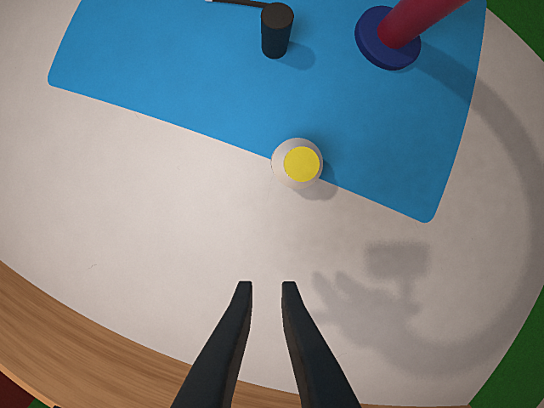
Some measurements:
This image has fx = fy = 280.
Q: sideways + vertical offset from gripper axis to the pencil at <242, 2>
A: left by 3.2 cm, up by 28.0 cm
Q: Fingertips: closer than 7 cm to the bottle at <297, 163>? True or false?
A: false
Q: The cylinder at <275, 29> is the target. How far do I shift sideways and vertically to align?
A: right by 0.8 cm, up by 20.1 cm
Q: L/R offset to the spot at pixel <497, 135> from the tips?
A: right by 35.9 cm
Q: How far forward of the tool tip is the cylinder at <275, 29>, along the tool axis?
A: 10.2 cm
